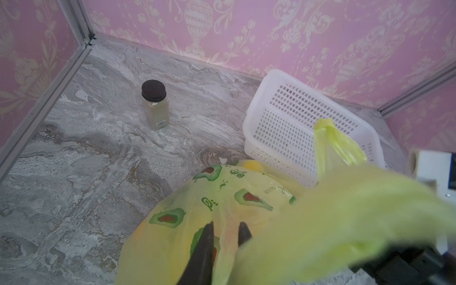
The white perforated basket at (x=287, y=107), as compared with the bottle, is found further to the right in the image.
the depth move for the bottle to reach the white perforated basket at (x=287, y=107), relative to the camera, is farther
